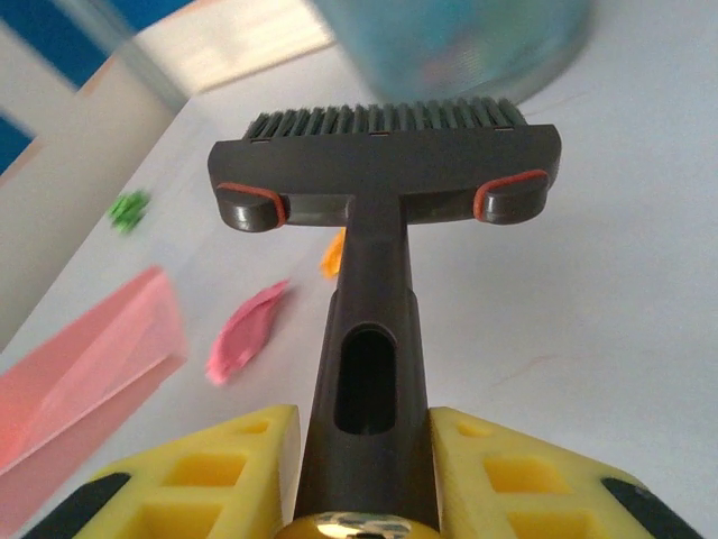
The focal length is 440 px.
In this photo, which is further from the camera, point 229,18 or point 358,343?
point 229,18

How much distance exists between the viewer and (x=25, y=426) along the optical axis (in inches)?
10.10

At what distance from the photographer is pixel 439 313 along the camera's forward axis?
28.9 cm

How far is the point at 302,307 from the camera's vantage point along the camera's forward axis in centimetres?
35.7

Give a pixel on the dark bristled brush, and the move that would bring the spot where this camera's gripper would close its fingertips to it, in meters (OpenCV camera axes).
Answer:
(387,152), offset (0.010, -0.078, 0.074)

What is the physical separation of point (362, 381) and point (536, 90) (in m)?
0.347

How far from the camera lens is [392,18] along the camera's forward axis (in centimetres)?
31.1

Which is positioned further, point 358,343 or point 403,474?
point 358,343

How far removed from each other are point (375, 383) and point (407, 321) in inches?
0.70

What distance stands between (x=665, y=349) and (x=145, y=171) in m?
0.753

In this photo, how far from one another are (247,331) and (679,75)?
0.359 metres

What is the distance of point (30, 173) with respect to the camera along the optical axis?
26.66 inches

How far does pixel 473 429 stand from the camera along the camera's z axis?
8.0cm

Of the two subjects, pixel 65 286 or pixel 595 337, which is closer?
pixel 595 337

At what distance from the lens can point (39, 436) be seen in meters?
0.245

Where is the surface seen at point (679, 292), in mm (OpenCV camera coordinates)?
(165, 12, 224)

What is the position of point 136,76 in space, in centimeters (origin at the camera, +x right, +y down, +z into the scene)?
(-40.7, -35.6, 80.7)

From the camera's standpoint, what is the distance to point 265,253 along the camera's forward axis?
0.425 m
